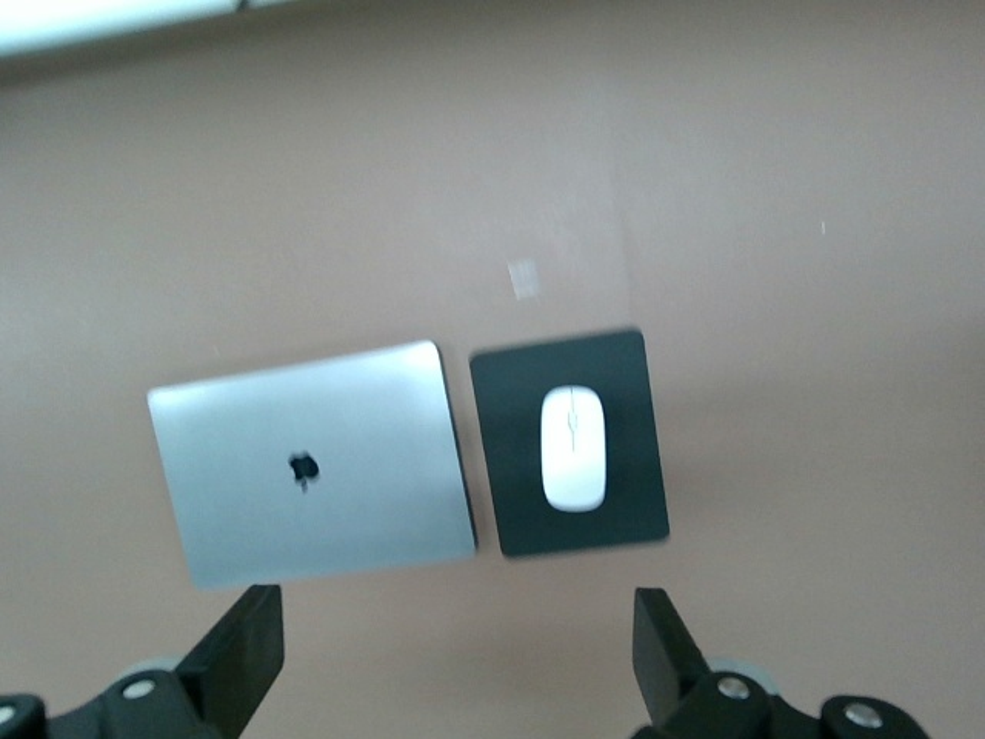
If you need the shorter item, which of the silver laptop or the white mouse should you not choose?
Answer:
the silver laptop
Which is nearer the right edge of the frame, the white mouse or the silver laptop?
Answer:
the white mouse
If you wanted to hide one of these under the other, which would go underneath, the silver laptop or the white mouse?
Answer:
the white mouse
For the silver laptop to have a smaller x coordinate than the white mouse, which way must the x-axis increase across the image: right or left?
Answer:
right
